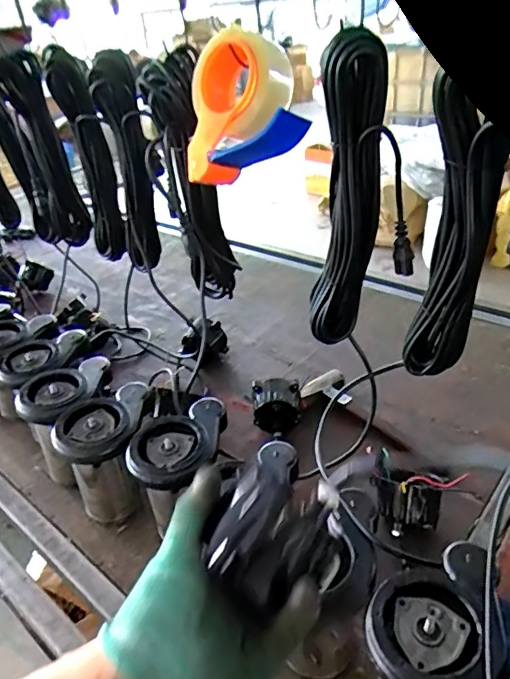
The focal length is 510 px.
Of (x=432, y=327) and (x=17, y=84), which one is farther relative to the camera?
(x=17, y=84)

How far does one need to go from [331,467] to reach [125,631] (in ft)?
1.654

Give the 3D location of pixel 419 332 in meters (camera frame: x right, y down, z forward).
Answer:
(0.189, -0.008, 0.587)

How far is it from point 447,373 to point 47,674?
0.942 meters

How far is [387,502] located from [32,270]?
1.203m

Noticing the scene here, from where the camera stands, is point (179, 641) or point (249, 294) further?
point (249, 294)

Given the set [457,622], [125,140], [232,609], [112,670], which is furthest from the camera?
[125,140]

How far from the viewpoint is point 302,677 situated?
603 millimetres

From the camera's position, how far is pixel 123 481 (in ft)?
2.634

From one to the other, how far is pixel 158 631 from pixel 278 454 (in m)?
0.403

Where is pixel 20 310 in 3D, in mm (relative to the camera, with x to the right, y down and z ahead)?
(-642, -80, 1395)

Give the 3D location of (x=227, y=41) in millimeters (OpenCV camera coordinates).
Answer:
(-30, -328, 561)

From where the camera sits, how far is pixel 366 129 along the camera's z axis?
517 millimetres

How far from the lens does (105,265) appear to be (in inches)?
65.58

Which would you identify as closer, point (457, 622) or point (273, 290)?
point (457, 622)

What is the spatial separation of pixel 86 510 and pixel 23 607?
0.171 metres

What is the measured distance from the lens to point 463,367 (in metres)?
1.093

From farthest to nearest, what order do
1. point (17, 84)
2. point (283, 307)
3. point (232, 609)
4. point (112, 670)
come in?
point (283, 307), point (17, 84), point (232, 609), point (112, 670)

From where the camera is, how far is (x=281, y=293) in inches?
58.17

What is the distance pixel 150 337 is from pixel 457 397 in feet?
2.374

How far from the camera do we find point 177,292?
150.3cm

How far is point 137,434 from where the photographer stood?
2.410ft

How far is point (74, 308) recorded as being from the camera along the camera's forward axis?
1.278m
